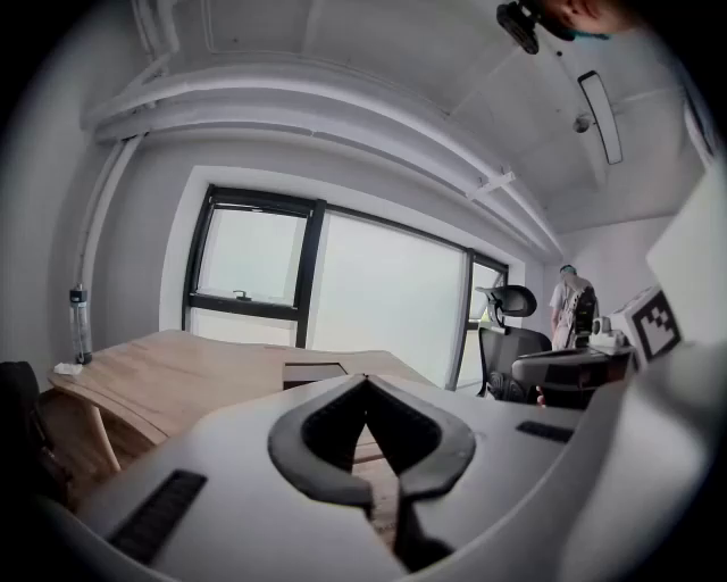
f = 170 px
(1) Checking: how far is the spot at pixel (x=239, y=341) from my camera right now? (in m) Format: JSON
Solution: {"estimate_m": 1.120}
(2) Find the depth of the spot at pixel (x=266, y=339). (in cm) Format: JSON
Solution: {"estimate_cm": 118.6}
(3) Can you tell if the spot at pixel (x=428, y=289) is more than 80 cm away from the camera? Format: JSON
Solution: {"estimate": true}
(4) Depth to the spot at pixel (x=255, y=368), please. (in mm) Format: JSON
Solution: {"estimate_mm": 578}
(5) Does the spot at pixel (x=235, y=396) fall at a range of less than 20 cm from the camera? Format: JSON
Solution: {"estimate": false}
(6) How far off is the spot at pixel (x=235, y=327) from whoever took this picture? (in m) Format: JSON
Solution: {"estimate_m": 1.113}
